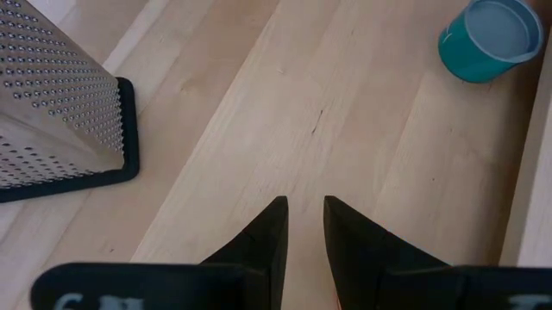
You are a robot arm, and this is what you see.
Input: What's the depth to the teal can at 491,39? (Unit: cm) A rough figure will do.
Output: 22 cm.
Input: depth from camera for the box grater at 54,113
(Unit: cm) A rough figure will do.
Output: 13 cm.
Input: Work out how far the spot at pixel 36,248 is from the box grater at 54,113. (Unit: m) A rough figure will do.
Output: 0.11 m.
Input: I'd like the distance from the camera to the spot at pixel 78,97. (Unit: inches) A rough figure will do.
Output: 6 in.
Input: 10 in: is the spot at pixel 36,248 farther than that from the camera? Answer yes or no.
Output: No.
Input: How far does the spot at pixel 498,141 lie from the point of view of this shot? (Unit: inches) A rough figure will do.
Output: 9 in.
